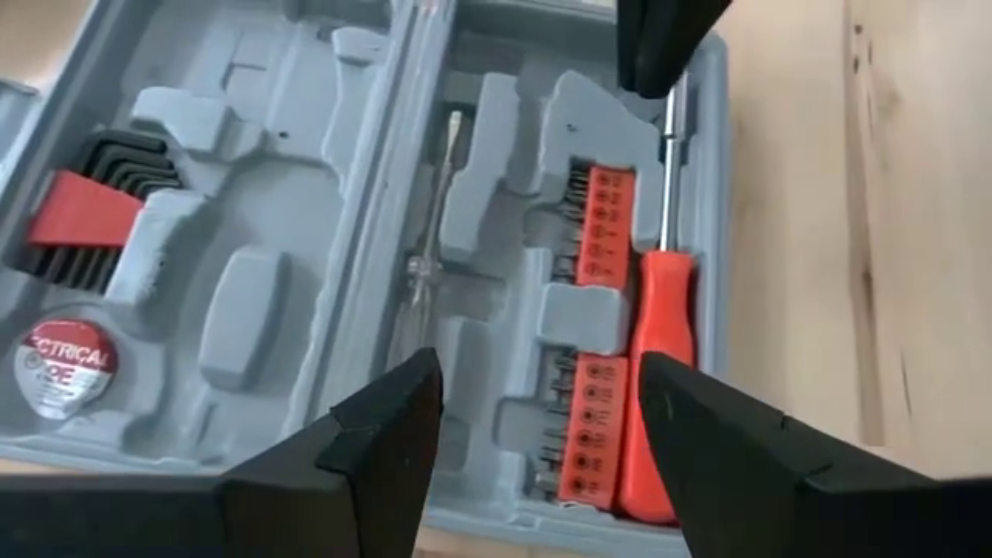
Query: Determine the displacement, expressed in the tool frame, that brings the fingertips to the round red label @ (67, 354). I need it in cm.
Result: Left: 16.2 centimetres, then down: 2.7 centimetres, then forward: 5.8 centimetres
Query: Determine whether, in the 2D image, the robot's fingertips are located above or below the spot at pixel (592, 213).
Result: Below
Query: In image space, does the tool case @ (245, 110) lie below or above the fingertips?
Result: Above
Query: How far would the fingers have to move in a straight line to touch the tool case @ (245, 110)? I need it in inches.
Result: 7.0 inches
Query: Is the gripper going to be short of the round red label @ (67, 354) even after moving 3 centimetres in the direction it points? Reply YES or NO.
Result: YES
